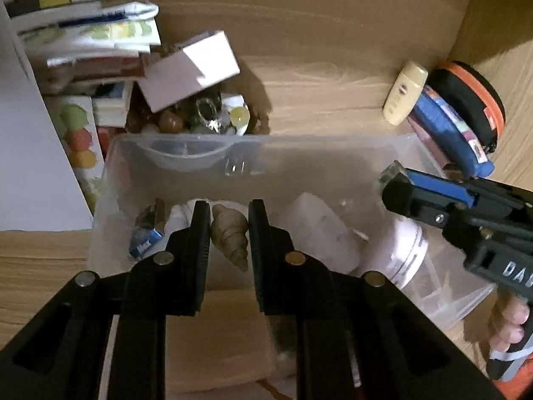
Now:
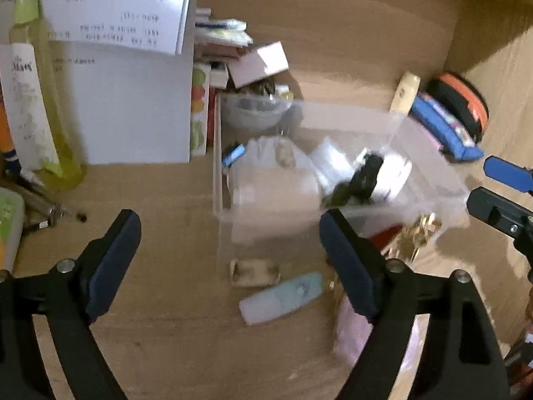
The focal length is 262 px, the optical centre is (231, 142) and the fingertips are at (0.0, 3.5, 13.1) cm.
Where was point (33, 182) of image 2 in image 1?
out of view
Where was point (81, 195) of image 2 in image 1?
out of view
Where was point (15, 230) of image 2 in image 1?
out of view
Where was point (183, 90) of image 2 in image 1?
[52, 141]
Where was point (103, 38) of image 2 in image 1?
out of view
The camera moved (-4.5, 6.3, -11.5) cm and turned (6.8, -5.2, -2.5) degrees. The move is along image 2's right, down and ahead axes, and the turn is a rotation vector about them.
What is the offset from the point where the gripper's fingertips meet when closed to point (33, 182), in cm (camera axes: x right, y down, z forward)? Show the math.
In image 1: out of view, so can't triangulate
Depth: about 22.2 cm
Right of the camera: about -21.5 cm
Down from the camera: about 4.4 cm
From the fingertips = (right, down, depth) - fingertips = (-21.5, 4.4, 22.2) - (0.0, 3.5, 13.1) = (-21.5, 0.9, 9.1) cm
Would closing now pinch that exact spot? no
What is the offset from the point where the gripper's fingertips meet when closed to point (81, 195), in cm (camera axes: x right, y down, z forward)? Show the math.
In image 1: out of view, so can't triangulate
Depth: about 23.3 cm
Right of the camera: about -15.4 cm
Down from the camera: about 5.5 cm
From the fingertips = (right, down, depth) - fingertips = (-15.4, 5.5, 23.3) - (0.0, 3.5, 13.1) = (-15.4, 2.0, 10.2) cm
Would closing now pinch that exact spot? no
